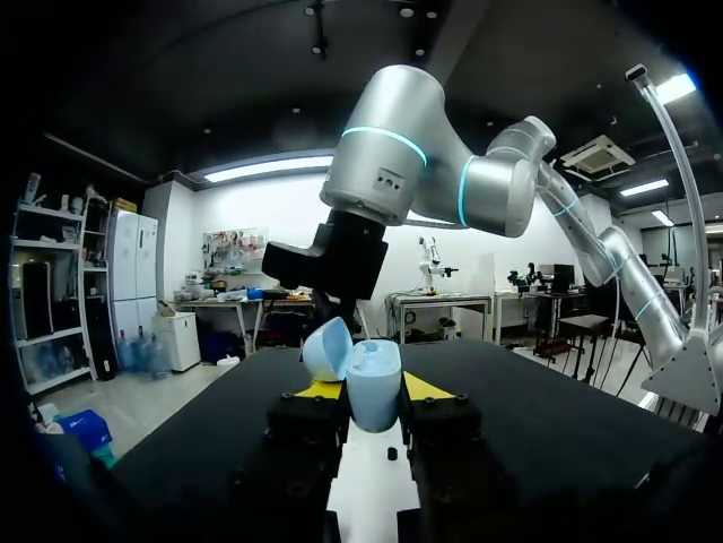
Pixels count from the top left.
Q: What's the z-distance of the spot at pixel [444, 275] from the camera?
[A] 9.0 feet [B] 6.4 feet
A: A
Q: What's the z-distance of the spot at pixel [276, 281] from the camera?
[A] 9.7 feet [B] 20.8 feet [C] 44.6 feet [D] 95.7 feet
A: A
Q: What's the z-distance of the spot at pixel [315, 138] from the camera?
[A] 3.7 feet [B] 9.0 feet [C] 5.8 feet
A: B
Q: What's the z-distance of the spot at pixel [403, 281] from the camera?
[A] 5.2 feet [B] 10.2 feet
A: B
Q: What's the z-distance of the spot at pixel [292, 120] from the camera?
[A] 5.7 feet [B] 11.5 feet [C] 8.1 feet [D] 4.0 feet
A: C
